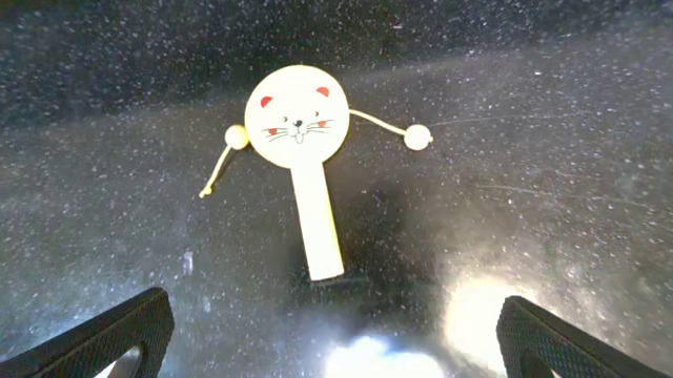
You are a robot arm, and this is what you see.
To be level with the small rattle drum at [300, 132], the gripper must still advance 83 millimeters.
In this camera frame, the fingers aim at the small rattle drum at [300, 132] once they move up.
To line the gripper up with the small rattle drum at [300, 132], it needs to move 18 millimeters to the left.
